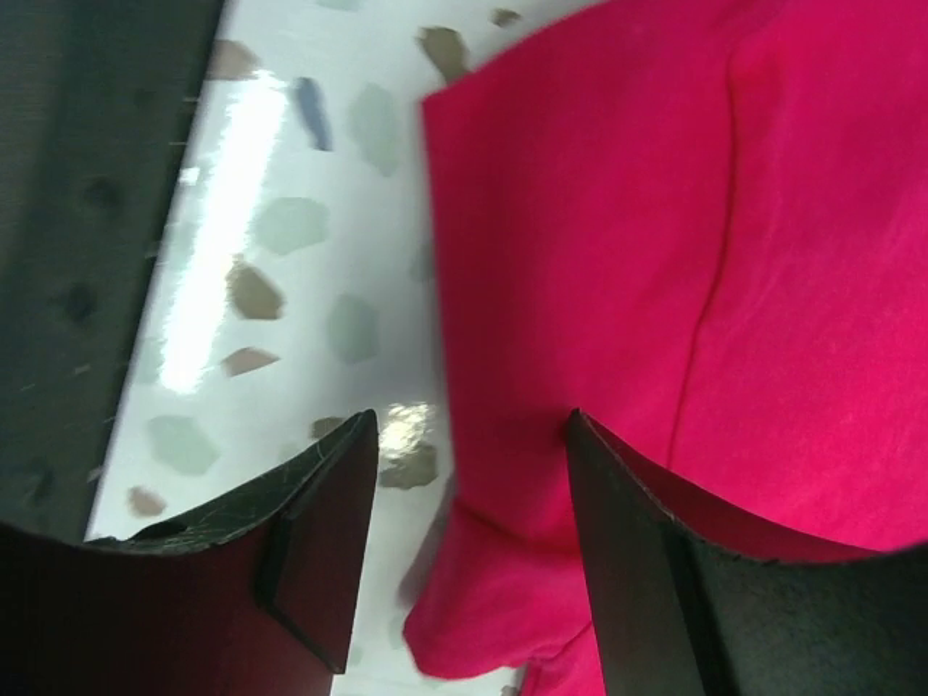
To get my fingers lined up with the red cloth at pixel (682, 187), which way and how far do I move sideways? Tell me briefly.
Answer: My estimate is 2.2 inches to the right.
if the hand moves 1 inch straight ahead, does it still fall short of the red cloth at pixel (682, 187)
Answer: Yes.
